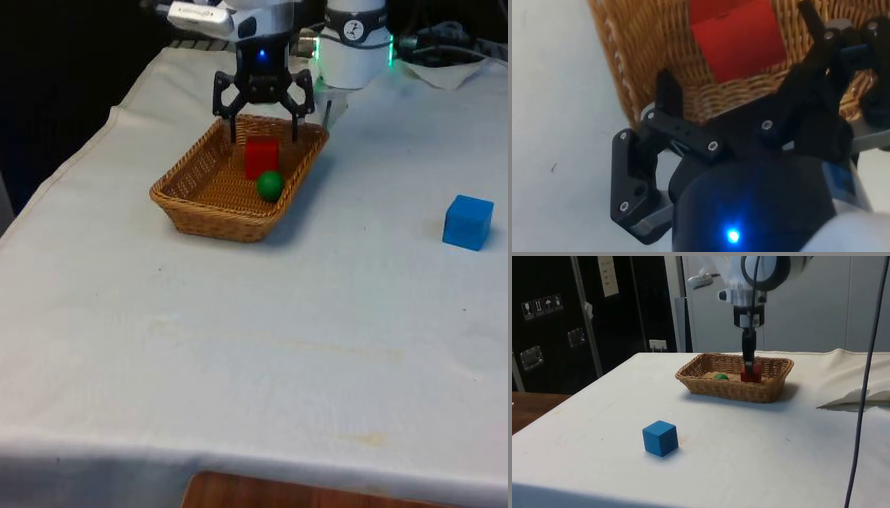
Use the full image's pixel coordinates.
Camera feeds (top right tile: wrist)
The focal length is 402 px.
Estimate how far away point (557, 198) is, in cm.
45.8
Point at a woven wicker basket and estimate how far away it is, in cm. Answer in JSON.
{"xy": [612, 46], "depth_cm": 25.9}
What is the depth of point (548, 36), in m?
0.324
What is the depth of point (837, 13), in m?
0.301
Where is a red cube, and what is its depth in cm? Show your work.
Pixel: (737, 24)
Edge pixels: (695, 41), (773, 12)
Apparent span = sqrt((773 - 695)^2 + (41 - 12)^2) = 83 px
Real span: about 5.0 cm
Depth = focal length * real span / apparent span = 402 * 5.0 / 83 = 24.2 cm
